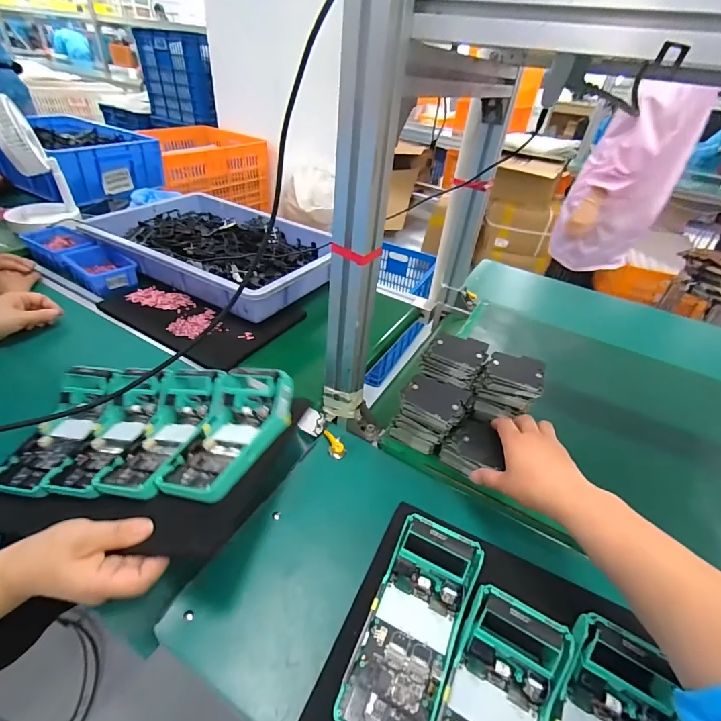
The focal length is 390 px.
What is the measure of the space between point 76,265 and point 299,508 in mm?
766

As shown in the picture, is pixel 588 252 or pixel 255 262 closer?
pixel 255 262

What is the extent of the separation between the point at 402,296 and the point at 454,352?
45.0 cm

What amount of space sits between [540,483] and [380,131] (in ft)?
1.138

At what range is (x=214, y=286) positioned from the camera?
2.477 ft

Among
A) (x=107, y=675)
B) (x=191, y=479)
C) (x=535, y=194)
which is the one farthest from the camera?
(x=535, y=194)

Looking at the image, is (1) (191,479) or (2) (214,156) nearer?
(1) (191,479)

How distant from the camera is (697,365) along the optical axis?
3.634 ft

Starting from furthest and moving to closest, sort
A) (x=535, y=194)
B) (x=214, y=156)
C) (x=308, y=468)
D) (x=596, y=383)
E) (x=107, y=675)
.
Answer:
(x=535, y=194), (x=214, y=156), (x=107, y=675), (x=596, y=383), (x=308, y=468)

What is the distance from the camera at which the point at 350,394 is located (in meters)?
0.529

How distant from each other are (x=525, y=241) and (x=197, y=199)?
6.194ft

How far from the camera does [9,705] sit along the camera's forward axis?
2.402ft

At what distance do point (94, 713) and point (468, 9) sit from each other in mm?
1321

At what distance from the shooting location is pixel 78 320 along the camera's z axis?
75.7 centimetres

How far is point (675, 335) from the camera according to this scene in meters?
1.134

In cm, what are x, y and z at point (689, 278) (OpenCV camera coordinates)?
(157.3, -39.4, 186.0)

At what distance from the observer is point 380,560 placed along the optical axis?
1.345ft

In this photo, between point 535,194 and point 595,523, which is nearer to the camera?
point 595,523

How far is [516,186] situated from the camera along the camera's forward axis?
7.432 ft

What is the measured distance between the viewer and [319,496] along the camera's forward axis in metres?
0.478

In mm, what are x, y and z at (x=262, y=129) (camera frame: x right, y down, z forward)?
(-517, -1219, 2055)

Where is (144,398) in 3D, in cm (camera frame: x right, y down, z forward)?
(-28.0, 4.9, 50.4)

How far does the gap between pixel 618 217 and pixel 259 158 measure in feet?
4.985
